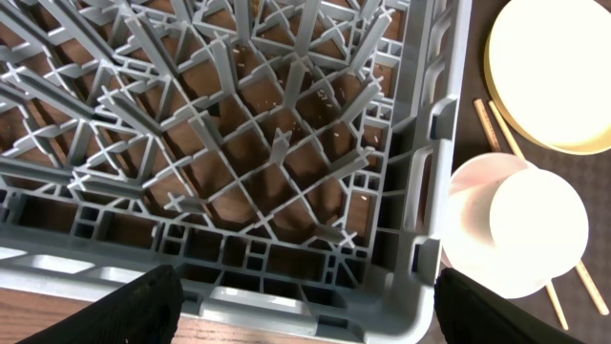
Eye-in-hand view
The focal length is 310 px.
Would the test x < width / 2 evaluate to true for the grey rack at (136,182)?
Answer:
Yes
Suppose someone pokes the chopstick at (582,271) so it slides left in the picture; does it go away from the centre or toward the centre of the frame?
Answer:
Toward the centre
